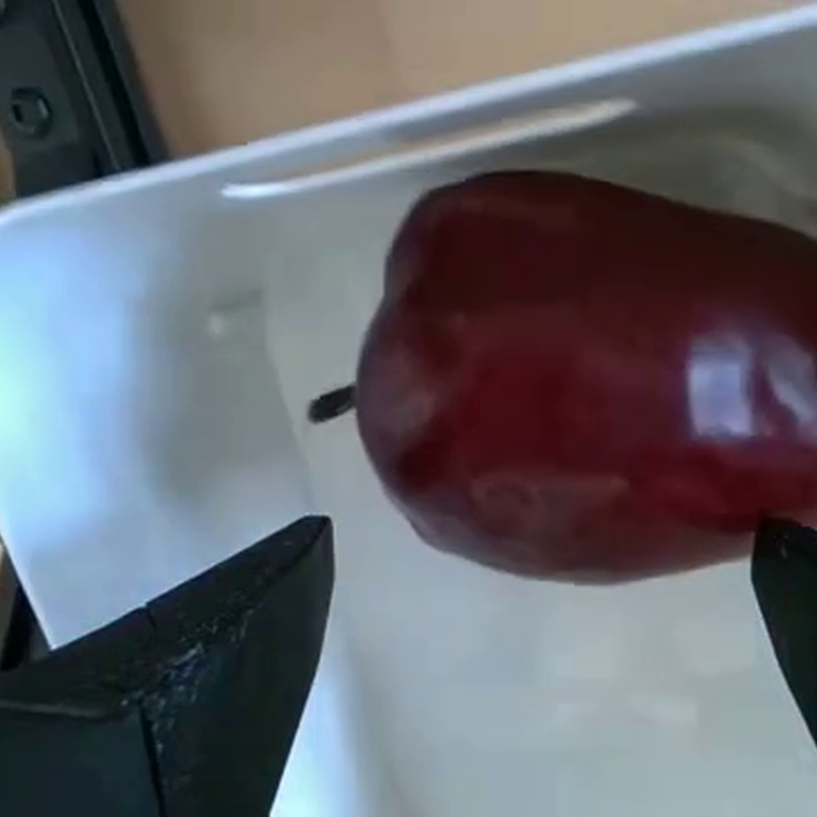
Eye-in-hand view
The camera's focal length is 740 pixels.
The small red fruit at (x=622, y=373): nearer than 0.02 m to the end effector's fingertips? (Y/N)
N
